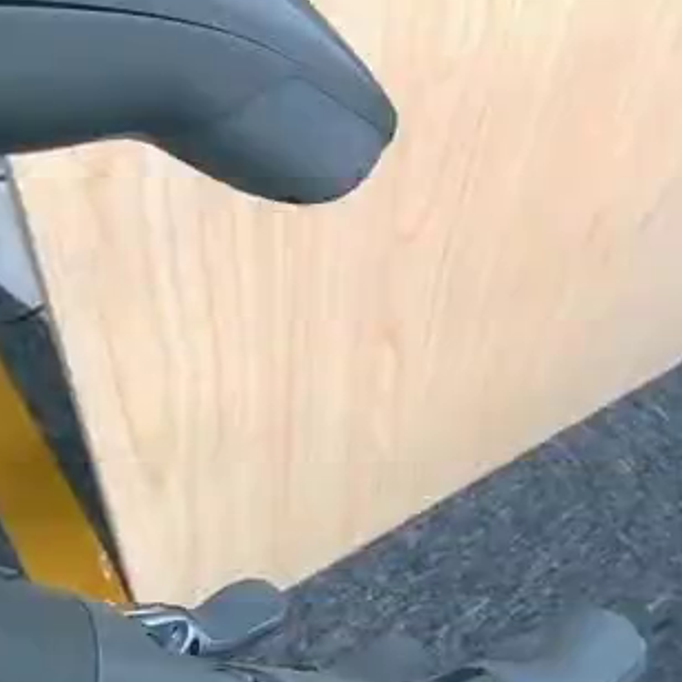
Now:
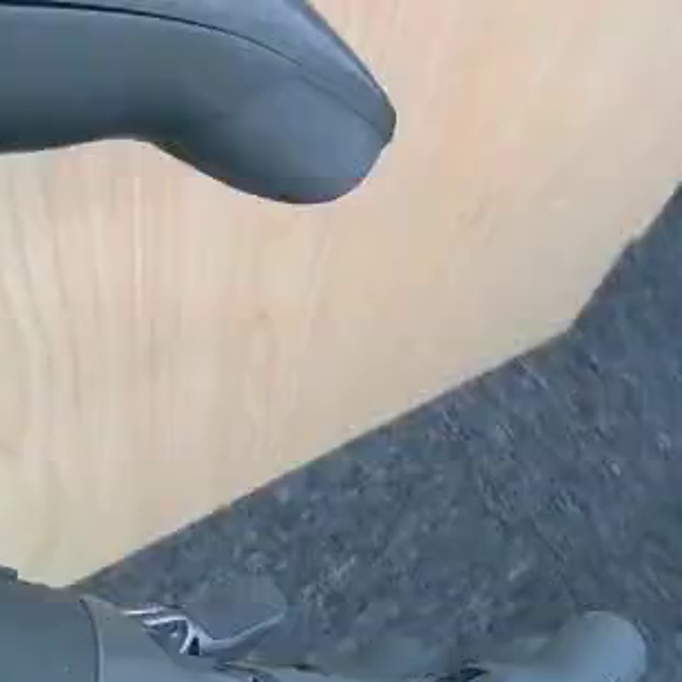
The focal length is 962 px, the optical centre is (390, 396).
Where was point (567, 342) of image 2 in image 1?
out of view
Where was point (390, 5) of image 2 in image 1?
[508, 1]
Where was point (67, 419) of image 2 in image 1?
[211, 445]
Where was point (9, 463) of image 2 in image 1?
[157, 493]
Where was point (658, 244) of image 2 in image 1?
out of view
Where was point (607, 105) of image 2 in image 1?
out of view
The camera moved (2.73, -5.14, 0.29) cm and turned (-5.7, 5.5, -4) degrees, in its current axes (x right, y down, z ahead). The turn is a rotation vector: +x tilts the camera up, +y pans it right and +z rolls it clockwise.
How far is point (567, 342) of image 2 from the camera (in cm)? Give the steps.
Match in image 1: out of view, so can't triangulate
Depth by eye: about 105.7 cm
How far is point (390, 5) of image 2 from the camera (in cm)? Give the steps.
Match in image 1: (508, 1)
Lens distortion: small
With the camera's turn undone = (508, 1) rotated by (5.7, -5.5, 4) degrees = (450, -105)
Parallax in y = -105 - 5 = -110 px
Pixels from centre = -105 - 396 = -501 px
Depth = (focal length * move down - pixels from centre * move ahead) / parallax = (962 * (-5.14) - (-501) * 0.29) / (-110) = (-4944.68 - (-145.29)) / (-110) = -4799.39 / (-110) = 43.6 cm
